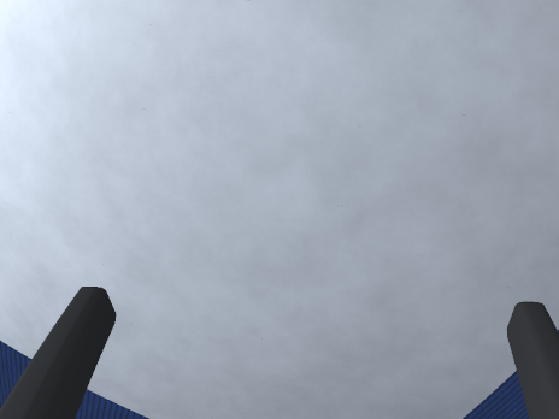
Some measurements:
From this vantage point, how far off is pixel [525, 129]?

31.5 centimeters.

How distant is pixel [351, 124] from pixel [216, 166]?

11.3 centimeters.

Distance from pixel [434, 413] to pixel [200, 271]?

31.1 centimeters.

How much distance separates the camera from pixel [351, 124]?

34.0 centimeters.

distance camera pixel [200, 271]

43.5 centimeters.

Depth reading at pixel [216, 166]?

37.7 centimeters.

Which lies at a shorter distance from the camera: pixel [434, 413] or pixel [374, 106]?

Pixel [374, 106].

